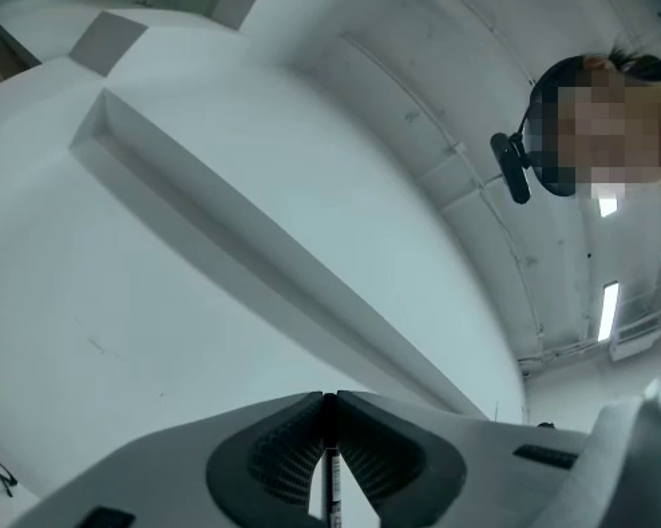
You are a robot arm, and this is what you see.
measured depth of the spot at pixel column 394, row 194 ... 117 cm
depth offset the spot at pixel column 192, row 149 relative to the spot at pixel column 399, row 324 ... -20 cm
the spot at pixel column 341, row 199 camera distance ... 74 cm
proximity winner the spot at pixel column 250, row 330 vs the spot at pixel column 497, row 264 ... The spot at pixel column 250, row 330
